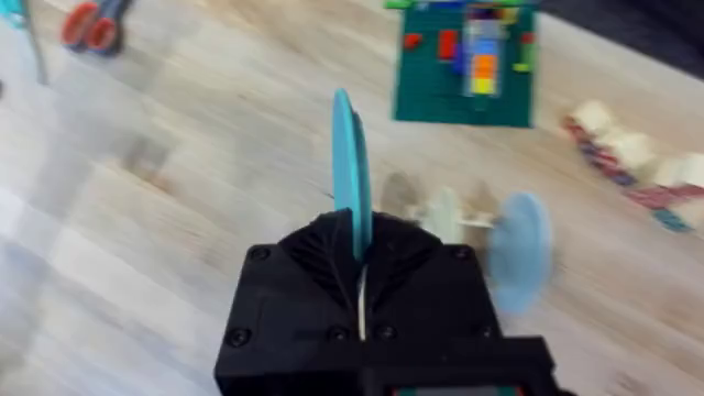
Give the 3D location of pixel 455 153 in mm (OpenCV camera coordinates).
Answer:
(114, -44, 462)

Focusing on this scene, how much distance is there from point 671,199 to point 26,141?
73.7cm

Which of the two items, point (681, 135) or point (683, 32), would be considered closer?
point (681, 135)

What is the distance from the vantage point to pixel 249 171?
47.6 cm

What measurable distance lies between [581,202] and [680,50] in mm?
1444

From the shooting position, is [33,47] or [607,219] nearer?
[607,219]

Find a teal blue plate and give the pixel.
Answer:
[352, 165]

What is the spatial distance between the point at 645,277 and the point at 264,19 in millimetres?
531

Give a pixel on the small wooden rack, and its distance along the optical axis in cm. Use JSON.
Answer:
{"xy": [440, 215], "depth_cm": 38.9}

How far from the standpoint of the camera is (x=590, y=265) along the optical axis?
433mm

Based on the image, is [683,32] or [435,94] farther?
[683,32]

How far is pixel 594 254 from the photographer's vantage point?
435 millimetres

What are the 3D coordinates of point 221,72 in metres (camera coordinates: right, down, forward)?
(-0.168, -0.150, 0.501)

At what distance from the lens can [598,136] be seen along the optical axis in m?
0.425

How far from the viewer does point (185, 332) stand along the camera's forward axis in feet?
1.473

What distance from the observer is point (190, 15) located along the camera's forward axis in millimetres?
518

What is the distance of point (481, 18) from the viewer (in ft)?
1.371

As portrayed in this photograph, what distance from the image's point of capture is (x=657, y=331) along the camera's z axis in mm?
419

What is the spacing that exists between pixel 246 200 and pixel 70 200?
0.218m
